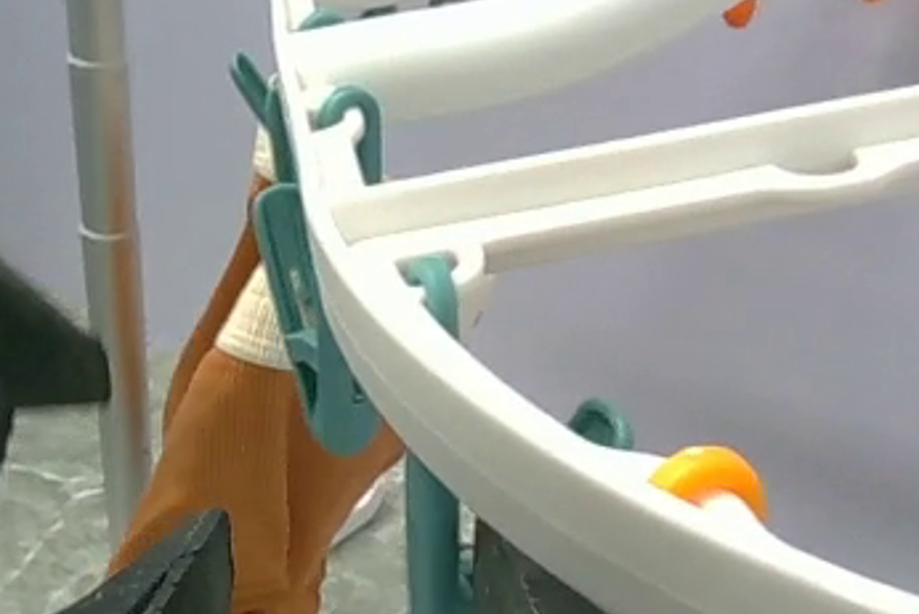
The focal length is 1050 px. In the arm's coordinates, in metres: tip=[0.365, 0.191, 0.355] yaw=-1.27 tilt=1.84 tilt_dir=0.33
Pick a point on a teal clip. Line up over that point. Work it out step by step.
Teal clip: at (439, 602)
Spot straight below the gripper: (346, 538)
Offset right in the picture ≈ 0.014 m
Offset up in the picture ≈ -0.001 m
Picture right, in the arm's axes = (cos(yaw), sin(yaw)) = (cos(-1.27), sin(-1.27)) = (0.296, -0.955)
Picture up, in the arm's axes = (-sin(yaw), cos(yaw)) = (0.955, 0.296)
Move = offset right × picture right + offset up × picture up = 0.014 × (0.296, -0.955) + (-0.001) × (0.955, 0.296) = (0.003, -0.014) m
New position = tip + move = (0.365, 0.191) + (0.003, -0.014) = (0.368, 0.177) m
Distance to move = √(0.003² + (-0.014)²) = 0.014 m
Lined up already (within 0.02 m)? 0.014 < 0.02, so yes
